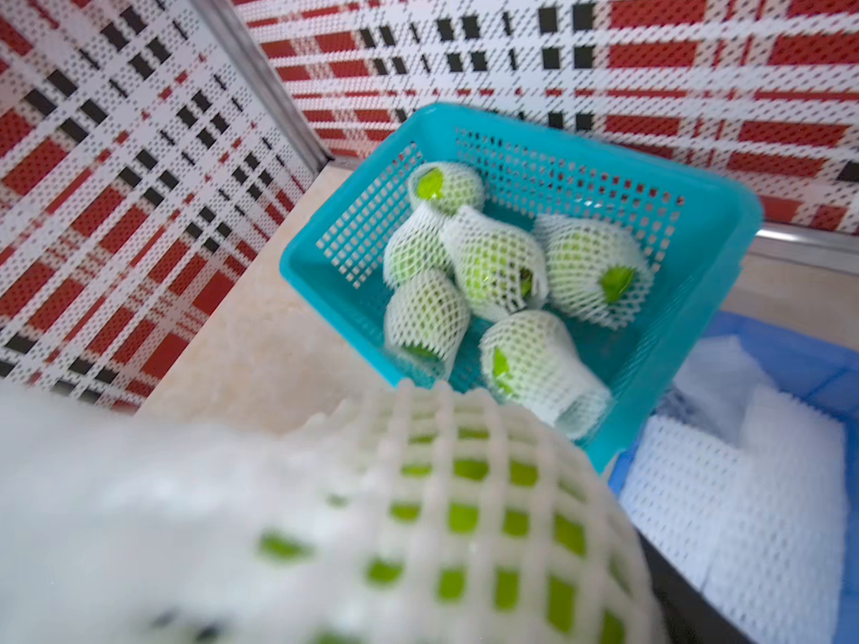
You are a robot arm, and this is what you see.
In three-dimensional space, how far apart are the green custard apple @ <595, 259> and the fruit @ <444, 185>? I need it in millimetres.

173 mm

For a two-finger grasp, how wide is the green custard apple @ <595, 259>? I need it in millimetres.

91 mm

Depth-wise, the fruit @ <444, 185> or the green custard apple @ <595, 259>: which comes first?

The green custard apple

